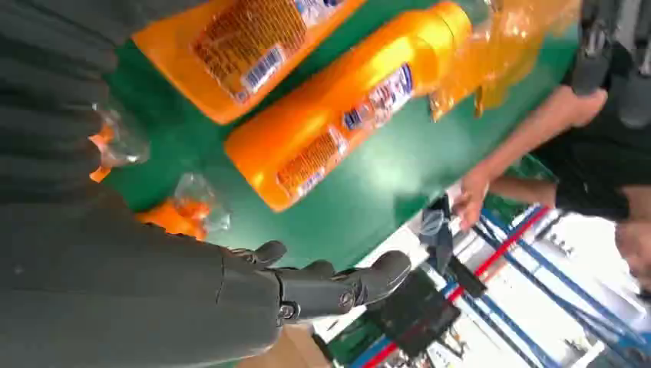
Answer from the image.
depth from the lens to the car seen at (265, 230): No car in view
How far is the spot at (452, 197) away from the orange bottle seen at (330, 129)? 686 mm
